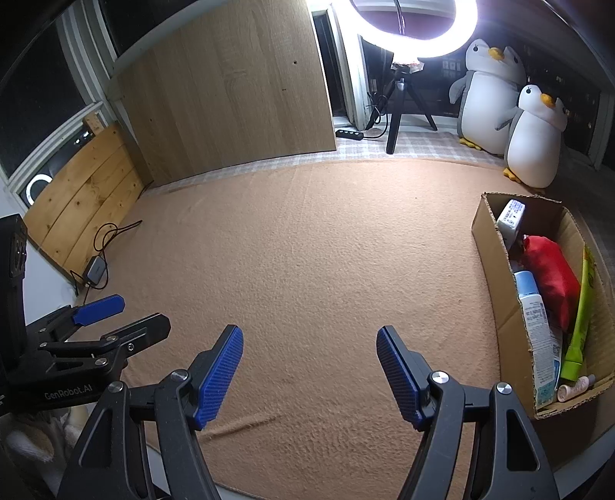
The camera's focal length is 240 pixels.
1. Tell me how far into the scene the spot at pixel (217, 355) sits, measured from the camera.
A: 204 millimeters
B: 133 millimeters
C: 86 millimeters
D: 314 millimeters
C
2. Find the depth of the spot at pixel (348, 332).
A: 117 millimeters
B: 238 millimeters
B
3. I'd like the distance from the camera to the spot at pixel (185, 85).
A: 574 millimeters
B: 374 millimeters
B
